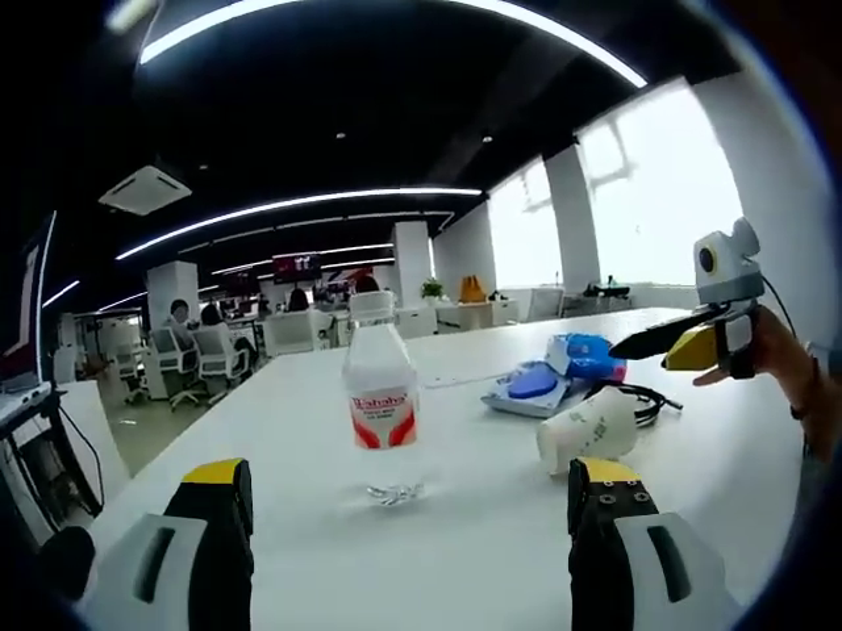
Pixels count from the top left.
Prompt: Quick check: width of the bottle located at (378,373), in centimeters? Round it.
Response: Approximately 5 cm

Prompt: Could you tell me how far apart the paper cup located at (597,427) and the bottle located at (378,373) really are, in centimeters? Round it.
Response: Approximately 19 cm

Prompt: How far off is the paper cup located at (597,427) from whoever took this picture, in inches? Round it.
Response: Approximately 8 in

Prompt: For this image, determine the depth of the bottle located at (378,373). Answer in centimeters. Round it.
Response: Approximately 19 cm

